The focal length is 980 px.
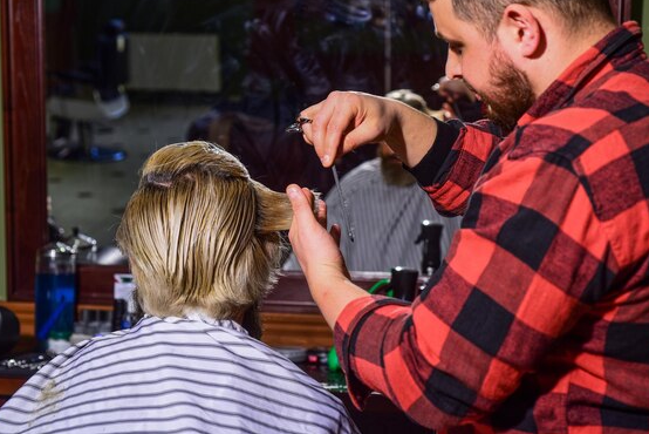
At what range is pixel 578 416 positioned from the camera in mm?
1258

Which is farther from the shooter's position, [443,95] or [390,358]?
[443,95]

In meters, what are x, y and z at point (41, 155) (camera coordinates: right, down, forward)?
(-0.83, -0.18, 2.86)

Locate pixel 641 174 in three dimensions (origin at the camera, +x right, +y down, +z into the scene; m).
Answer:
(0.38, -0.05, 1.16)

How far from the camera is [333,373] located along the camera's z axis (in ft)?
8.28

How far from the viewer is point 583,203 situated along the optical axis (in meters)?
1.13

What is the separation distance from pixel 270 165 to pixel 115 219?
0.63 meters

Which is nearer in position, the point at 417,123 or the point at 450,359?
the point at 450,359

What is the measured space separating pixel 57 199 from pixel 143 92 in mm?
766

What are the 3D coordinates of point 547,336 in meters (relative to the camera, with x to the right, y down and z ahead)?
(0.27, 0.14, 1.16)

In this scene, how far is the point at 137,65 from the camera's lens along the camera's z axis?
3.55 metres

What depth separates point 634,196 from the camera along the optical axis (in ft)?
3.76

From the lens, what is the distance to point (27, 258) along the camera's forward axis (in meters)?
2.90

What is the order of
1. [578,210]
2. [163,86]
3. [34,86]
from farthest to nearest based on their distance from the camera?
[163,86] → [34,86] → [578,210]

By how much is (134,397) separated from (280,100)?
163 cm

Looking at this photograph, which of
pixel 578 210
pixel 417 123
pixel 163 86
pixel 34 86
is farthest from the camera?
pixel 163 86

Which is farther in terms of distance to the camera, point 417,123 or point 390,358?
point 417,123

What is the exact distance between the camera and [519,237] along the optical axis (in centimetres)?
114

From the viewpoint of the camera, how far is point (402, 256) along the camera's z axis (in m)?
3.08

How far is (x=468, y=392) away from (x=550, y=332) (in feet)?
0.40

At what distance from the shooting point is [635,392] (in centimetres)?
123

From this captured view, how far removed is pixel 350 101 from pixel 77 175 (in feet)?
6.85

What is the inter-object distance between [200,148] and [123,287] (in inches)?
42.4
